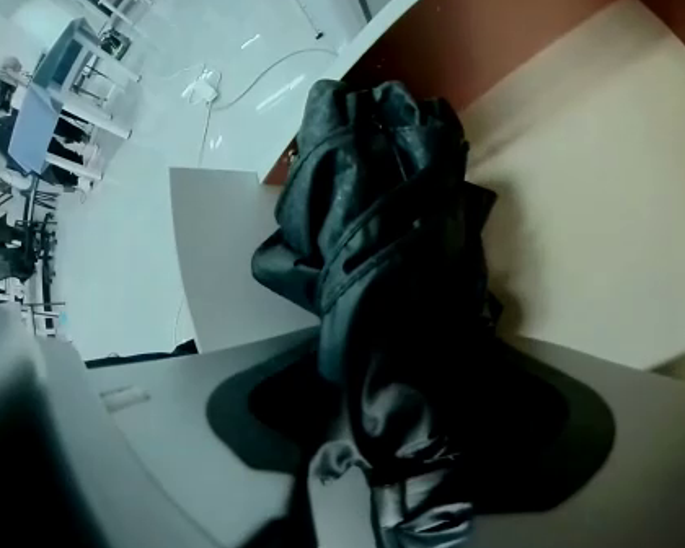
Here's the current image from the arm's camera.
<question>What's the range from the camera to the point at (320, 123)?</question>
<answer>8.1 cm</answer>
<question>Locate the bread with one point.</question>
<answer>No bread in view, so I can't say.</answer>
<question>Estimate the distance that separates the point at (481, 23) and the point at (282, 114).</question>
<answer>95.9 cm</answer>
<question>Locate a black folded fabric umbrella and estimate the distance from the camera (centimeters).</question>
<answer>(377, 211), 7.6 cm</answer>
